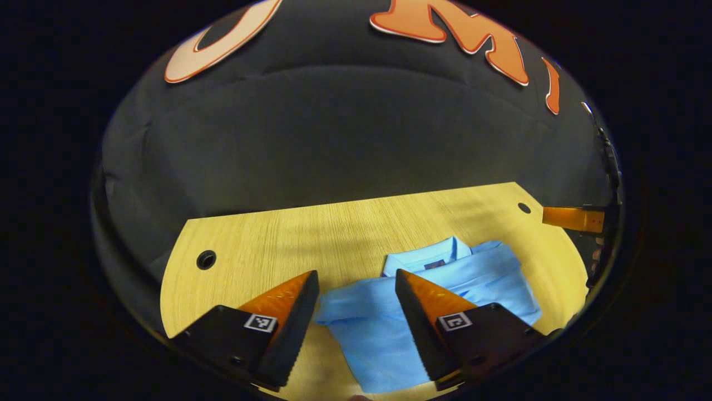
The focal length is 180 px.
### Tell me how much more distant the flat tabletop at (267, 240) is than the light-blue collared shirt at (389, 333).
14.6 cm

### Which one is farther, camera-wise: the point at (390, 86) or the point at (331, 233)?
the point at (331, 233)

### Which would the camera see as farther away: the point at (243, 280) or the point at (433, 246)?
the point at (433, 246)

